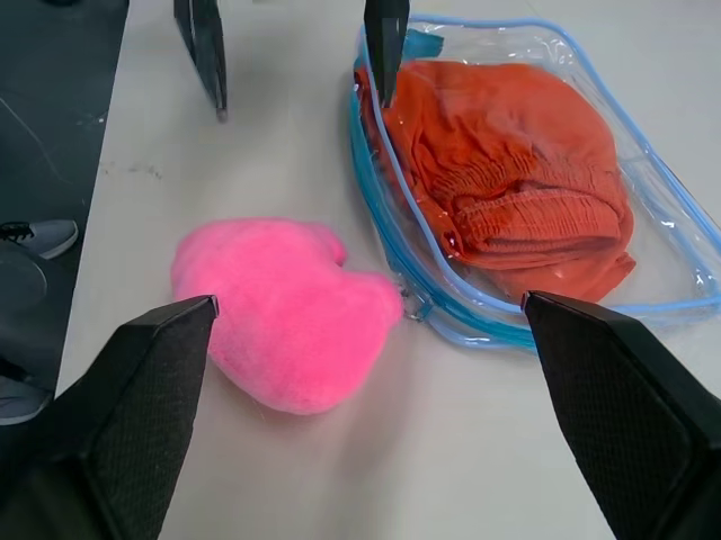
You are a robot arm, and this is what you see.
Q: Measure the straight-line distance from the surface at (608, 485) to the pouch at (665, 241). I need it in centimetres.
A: approximately 25 centimetres
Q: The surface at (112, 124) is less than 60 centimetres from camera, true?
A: yep
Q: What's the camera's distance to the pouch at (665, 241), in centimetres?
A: approximately 27 centimetres
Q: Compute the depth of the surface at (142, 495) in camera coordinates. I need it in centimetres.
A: approximately 7 centimetres
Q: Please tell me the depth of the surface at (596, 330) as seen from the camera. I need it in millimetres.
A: approximately 74 millimetres
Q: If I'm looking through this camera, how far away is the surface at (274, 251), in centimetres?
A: approximately 18 centimetres
